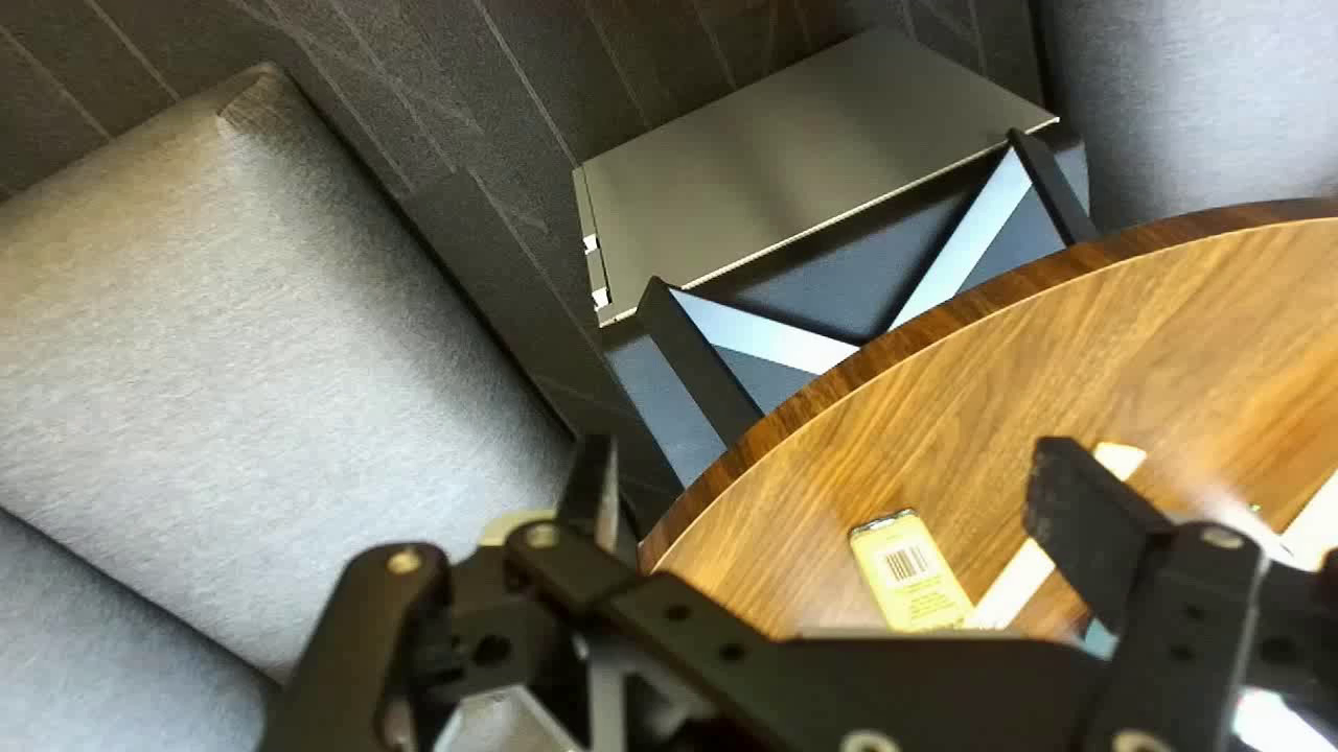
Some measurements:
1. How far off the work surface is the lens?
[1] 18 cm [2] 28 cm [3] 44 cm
[2] 28 cm
